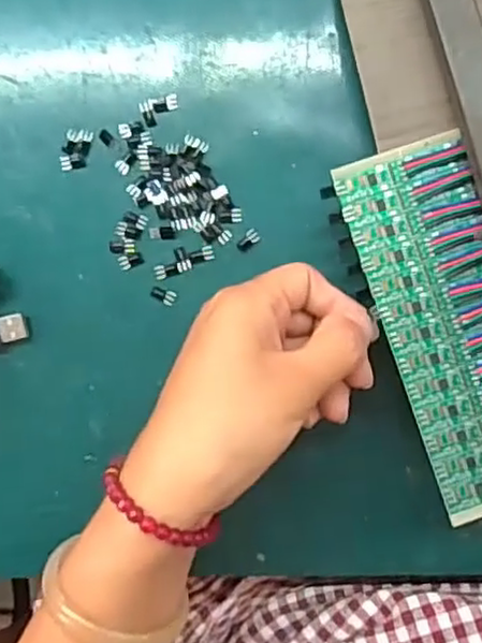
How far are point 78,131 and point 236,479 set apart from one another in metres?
0.193

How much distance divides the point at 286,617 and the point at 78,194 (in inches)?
9.63

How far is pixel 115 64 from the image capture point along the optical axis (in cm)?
35.8

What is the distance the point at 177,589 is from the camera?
310 millimetres

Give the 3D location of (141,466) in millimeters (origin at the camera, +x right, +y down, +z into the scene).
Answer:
(-37, 55, 280)

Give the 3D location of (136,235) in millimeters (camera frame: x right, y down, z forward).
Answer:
(-51, -43, 358)

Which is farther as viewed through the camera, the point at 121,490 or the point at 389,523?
the point at 389,523

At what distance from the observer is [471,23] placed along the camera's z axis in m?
0.291

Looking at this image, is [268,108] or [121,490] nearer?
[121,490]

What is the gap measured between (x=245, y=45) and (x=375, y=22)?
0.071 meters

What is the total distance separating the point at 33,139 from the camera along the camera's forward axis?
0.364 meters

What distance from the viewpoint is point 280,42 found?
348mm

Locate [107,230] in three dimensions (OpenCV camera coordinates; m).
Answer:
(-0.065, -0.046, 0.360)

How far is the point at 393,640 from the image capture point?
33.3 cm

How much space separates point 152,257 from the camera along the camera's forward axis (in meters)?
0.357

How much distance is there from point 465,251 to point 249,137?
0.396 ft

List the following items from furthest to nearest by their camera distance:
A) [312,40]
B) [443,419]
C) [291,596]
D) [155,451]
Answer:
[291,596], [312,40], [443,419], [155,451]

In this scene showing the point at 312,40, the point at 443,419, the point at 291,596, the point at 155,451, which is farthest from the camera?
the point at 291,596

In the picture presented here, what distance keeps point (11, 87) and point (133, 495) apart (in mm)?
216

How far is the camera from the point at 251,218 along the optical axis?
13.86 inches

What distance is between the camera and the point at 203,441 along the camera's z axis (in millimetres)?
271

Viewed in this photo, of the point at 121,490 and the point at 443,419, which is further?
the point at 443,419

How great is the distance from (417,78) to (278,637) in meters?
0.288
